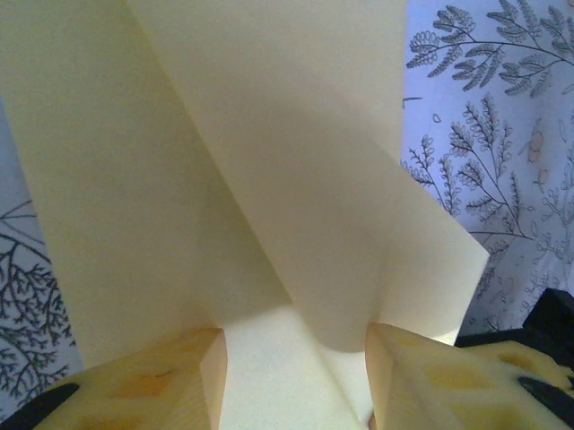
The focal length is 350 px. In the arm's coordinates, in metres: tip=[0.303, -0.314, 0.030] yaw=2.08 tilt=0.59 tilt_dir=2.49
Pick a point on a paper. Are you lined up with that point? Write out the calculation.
Paper: pixel (156, 253)
Spot straight below the gripper: (274, 322)
Gap right in the picture ≈ -0.030 m
Gap up in the picture ≈ 0.028 m
Picture right, in the arm's axes = (cos(yaw), sin(yaw)) = (cos(2.08), sin(2.08)) = (-0.487, 0.873)
Picture up, in the arm's axes = (-sin(yaw), cos(yaw)) = (-0.873, -0.487)
Move = gap right × picture right + gap up × picture up = -0.030 × (-0.487, 0.873) + 0.028 × (-0.873, -0.487) = (-0.010, -0.040) m
Target = tip + move = (0.303, -0.314) + (-0.010, -0.040) = (0.293, -0.354) m
Length of the move = √((-0.010)² + (-0.040)²) = 0.041 m
Lined up (within 0.02 m)? 0.041 ≥ 0.02, so no
